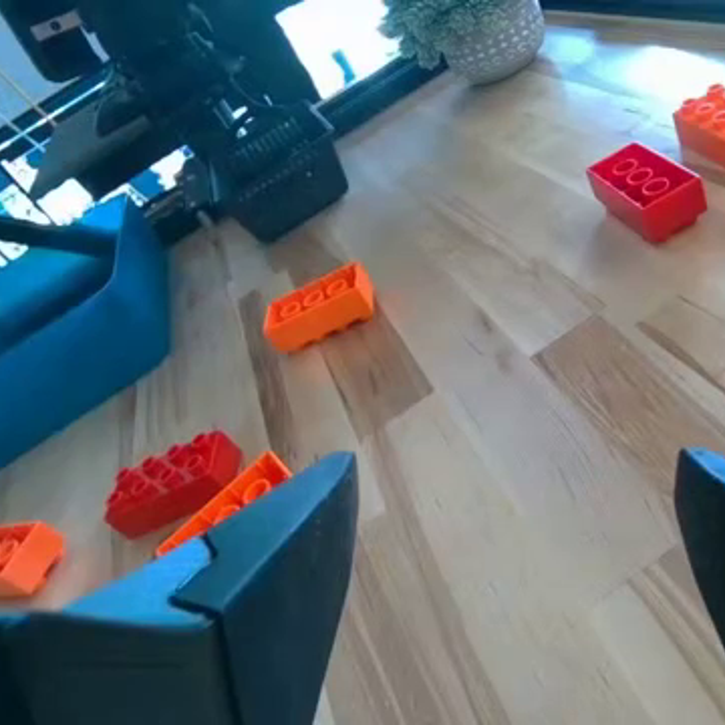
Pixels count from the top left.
- How far forward of the tool tip is the red block at pixel (x=647, y=188), along the tool axis?
1. 238 mm 2. 167 mm
- 1
- How far forward of the tool tip is the orange block at pixel (x=331, y=303), along the tool axis?
1. 406 mm 2. 270 mm 3. 610 mm
- 2
- What left-right and up-down translation of the end effector aligns it with the red block at pixel (x=647, y=188), leaving depth alone?
1. left by 81 mm and up by 23 mm 2. left by 81 mm and down by 23 mm 3. right by 81 mm and down by 23 mm 4. right by 81 mm and up by 23 mm
- 4
- do i go right to grab the orange block at pixel (x=331, y=303)?
1. Yes 2. No
- 2
